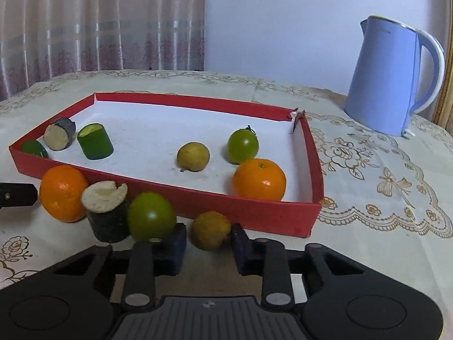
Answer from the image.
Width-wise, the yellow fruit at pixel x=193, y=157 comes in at 3.1 cm.
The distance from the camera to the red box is 16.1 cm.
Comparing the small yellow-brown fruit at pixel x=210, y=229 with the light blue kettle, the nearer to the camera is the small yellow-brown fruit.
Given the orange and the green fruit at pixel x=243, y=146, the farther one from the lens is the green fruit.
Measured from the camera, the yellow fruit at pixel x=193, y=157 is 22.0 cm away.
